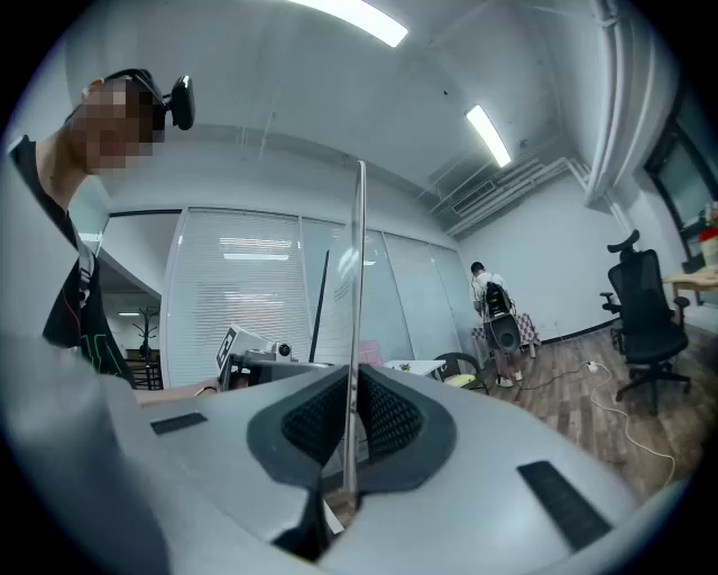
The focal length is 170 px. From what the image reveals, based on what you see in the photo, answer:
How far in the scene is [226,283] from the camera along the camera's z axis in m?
1.094

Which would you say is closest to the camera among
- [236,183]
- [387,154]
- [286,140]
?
[236,183]

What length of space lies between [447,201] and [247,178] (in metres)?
3.463

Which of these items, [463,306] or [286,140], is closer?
[286,140]

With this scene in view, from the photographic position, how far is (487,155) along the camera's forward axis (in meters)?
2.046

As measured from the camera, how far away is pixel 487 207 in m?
2.506

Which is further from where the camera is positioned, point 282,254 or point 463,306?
point 463,306

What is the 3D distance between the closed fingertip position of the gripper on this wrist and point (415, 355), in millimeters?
1927

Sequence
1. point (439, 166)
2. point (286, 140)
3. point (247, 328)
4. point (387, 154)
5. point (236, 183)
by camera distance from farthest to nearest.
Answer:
point (439, 166) > point (387, 154) > point (286, 140) > point (236, 183) > point (247, 328)

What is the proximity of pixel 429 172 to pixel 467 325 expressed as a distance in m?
2.665

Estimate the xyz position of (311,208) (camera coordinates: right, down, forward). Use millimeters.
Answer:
(-534, -838, 1749)

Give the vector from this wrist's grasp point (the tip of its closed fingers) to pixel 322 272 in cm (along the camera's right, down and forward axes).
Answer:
(-33.9, -16.2, 145.6)

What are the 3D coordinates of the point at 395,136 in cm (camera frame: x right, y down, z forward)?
(47.9, -196.4, 180.7)

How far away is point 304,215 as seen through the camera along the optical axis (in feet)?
5.444

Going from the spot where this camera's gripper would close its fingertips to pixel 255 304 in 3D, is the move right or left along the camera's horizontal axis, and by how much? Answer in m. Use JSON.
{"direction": "left", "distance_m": 0.785}

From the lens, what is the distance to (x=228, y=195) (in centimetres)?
130.1

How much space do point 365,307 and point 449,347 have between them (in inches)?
56.32

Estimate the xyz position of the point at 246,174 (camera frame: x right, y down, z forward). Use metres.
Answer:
(-1.247, -1.204, 1.467)

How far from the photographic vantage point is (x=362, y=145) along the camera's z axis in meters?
1.895

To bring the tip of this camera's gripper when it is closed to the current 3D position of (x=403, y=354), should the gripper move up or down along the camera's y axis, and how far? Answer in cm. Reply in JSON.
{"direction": "down", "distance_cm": 69.4}

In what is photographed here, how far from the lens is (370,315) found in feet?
5.452

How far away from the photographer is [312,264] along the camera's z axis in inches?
60.63

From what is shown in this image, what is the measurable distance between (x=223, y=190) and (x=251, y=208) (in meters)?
0.401

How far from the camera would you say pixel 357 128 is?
165.2cm

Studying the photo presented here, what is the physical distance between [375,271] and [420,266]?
33.70 inches

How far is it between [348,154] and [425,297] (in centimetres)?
229.5

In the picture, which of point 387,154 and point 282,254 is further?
point 387,154
